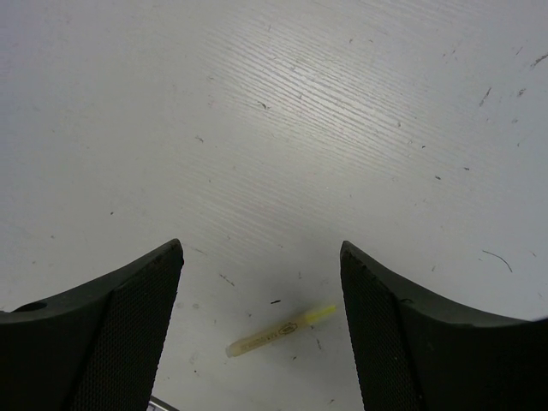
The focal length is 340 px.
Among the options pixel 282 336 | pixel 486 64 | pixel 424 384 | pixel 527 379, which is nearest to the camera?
pixel 527 379

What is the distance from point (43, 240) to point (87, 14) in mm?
214

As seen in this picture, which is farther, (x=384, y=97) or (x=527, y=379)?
(x=384, y=97)

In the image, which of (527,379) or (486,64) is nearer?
(527,379)

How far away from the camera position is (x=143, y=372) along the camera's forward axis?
0.352 feet

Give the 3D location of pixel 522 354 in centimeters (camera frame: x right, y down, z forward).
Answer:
(3.4, 2.0, 4.5)

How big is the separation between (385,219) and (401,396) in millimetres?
206

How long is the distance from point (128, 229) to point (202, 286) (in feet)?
0.283

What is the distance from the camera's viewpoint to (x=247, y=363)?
12.07 inches

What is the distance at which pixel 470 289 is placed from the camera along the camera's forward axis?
0.885ft

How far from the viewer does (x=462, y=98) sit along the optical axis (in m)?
0.254

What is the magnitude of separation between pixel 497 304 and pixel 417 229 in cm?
8.9

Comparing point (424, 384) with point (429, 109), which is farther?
point (429, 109)

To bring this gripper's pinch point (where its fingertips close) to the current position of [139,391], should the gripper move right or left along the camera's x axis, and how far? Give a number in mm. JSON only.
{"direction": "left", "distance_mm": 36}

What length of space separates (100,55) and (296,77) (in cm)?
17.6

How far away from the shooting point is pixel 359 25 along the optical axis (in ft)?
0.851

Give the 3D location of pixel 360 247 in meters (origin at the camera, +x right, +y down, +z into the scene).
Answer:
(0.072, 0.031, 0.279)

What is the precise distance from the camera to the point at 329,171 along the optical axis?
275 mm

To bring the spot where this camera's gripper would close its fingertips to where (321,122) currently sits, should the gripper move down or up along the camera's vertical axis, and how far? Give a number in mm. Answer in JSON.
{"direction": "up", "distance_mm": 88}

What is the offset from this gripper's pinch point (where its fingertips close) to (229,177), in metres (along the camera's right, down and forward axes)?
(-0.033, -0.045, 0.139)

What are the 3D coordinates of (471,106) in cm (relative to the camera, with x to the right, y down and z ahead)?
(15.1, -8.0, 25.4)

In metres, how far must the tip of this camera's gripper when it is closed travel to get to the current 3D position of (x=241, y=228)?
0.145

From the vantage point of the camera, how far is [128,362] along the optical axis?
9.6 centimetres

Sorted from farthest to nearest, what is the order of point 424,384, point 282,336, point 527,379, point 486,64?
point 282,336, point 486,64, point 424,384, point 527,379

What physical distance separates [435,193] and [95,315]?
0.256 meters

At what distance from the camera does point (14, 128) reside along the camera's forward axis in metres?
0.315

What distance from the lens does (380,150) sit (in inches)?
10.53
